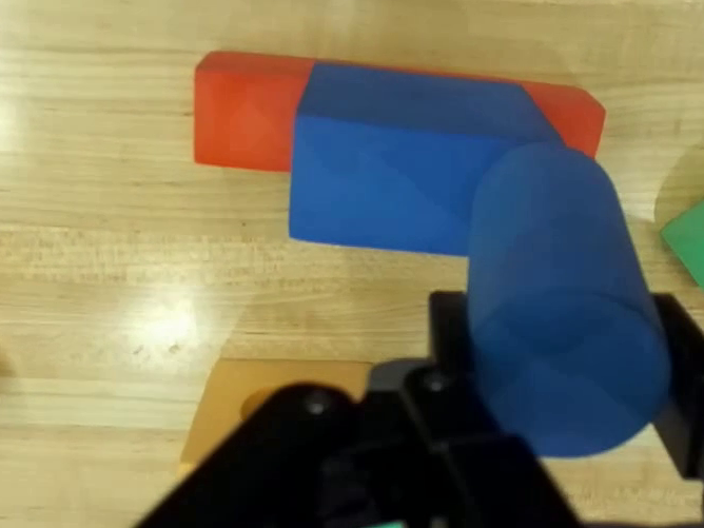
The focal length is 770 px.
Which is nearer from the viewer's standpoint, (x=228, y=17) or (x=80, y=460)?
(x=228, y=17)

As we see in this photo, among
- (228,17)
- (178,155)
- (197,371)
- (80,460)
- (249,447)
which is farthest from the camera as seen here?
(80,460)

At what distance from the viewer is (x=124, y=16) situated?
0.31 meters

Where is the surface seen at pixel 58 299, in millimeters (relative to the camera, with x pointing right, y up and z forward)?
(-132, -16, 363)

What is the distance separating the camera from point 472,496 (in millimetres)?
89

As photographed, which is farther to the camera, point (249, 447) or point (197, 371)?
point (197, 371)

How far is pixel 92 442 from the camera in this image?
395 mm

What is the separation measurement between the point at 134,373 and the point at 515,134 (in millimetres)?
240

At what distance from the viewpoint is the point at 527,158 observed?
192 mm

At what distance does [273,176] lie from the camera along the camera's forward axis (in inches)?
13.06

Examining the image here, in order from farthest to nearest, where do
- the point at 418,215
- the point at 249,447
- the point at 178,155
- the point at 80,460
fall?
1. the point at 80,460
2. the point at 178,155
3. the point at 418,215
4. the point at 249,447

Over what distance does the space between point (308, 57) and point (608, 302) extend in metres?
0.20

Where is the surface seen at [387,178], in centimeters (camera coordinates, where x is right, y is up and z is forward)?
(1.0, 2.3, 21.1)

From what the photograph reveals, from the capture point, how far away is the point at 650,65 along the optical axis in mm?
303

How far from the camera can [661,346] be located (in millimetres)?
138

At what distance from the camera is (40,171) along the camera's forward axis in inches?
13.28

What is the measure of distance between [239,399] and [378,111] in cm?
17.0

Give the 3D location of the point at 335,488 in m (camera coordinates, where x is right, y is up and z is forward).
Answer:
(-0.002, -0.033, 0.114)

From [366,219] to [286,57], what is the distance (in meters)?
0.12

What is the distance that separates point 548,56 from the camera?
30.4cm

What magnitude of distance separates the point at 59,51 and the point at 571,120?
7.93 inches

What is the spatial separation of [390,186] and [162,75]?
0.481ft
